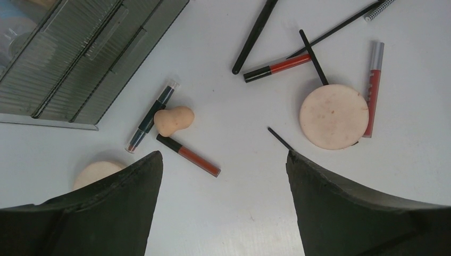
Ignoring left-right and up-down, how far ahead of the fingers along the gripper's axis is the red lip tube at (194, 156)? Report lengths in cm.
Looks like 9.6 centimeters.
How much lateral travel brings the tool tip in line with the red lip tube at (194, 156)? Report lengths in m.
Approximately 0.044 meters left.
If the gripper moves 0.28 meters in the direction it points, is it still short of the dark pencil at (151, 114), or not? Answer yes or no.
No.
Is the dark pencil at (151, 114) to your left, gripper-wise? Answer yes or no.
Yes.
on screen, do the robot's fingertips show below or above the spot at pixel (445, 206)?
In the frame, the robot's fingertips are above the spot at pixel (445, 206).
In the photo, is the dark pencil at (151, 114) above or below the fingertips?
The dark pencil at (151, 114) appears above the fingertips in the photo.
